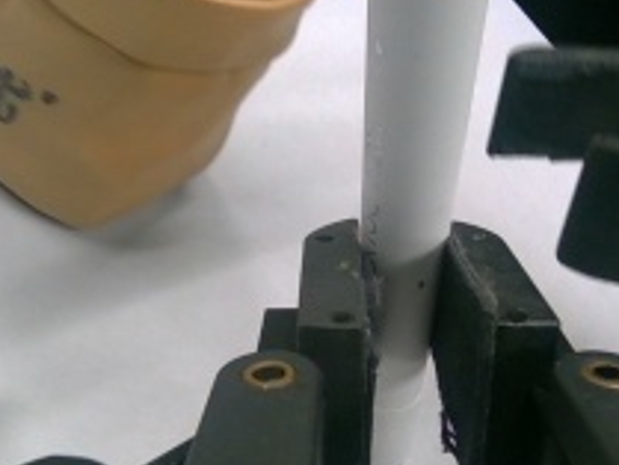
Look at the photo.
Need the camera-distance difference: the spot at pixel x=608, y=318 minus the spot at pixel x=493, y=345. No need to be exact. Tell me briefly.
210 millimeters farther.
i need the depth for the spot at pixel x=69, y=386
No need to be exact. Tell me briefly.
About 144 millimeters.
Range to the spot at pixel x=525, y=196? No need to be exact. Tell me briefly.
The camera is 314 millimeters from the spot at pixel x=525, y=196.
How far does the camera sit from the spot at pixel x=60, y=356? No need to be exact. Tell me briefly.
The spot at pixel x=60, y=356 sits about 147 millimeters away.
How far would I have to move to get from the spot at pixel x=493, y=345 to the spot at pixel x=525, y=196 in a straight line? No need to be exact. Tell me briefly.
Around 254 millimeters, point to point.
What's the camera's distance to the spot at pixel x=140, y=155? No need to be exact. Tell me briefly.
Looks like 150 millimeters.
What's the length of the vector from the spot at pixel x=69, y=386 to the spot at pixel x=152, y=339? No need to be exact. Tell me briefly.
I get 24 millimeters.
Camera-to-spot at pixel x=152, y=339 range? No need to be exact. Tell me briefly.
About 162 millimeters.
